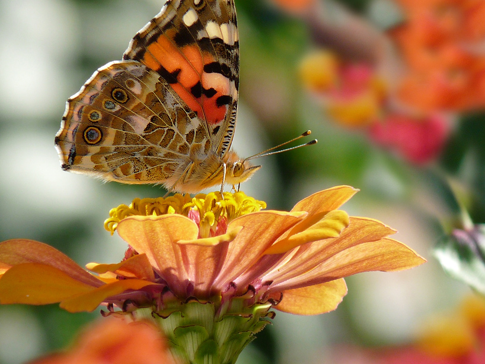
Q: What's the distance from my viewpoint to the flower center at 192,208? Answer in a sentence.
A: The distance from the camera to the flower center at 192,208 comes out to 5.7 inches.
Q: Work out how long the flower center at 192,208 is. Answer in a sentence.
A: Lengthwise, the flower center at 192,208 comes in at around 0.9 inches.
